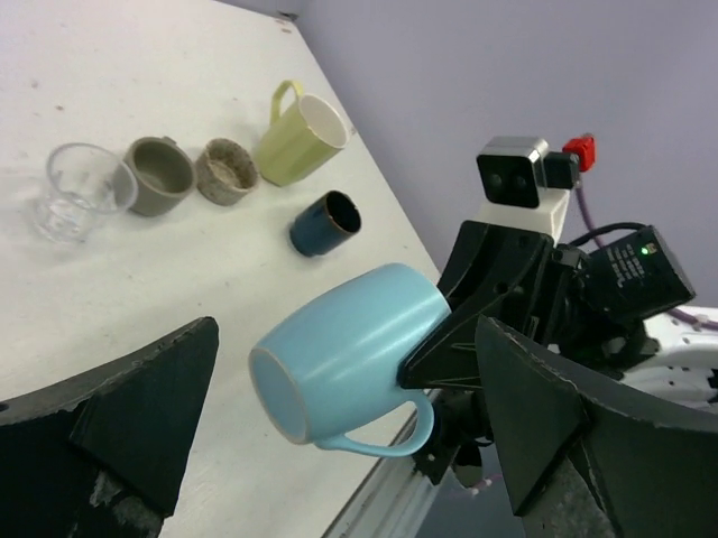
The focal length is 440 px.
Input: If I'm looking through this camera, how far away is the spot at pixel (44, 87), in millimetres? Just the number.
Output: 418
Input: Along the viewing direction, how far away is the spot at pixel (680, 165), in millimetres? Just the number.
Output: 668
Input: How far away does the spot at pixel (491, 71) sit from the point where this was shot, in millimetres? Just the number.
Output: 759
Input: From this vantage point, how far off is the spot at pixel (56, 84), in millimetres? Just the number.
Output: 429
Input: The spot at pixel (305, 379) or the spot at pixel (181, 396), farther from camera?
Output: spot at pixel (305, 379)
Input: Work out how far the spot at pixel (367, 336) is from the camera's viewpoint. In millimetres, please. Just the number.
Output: 228
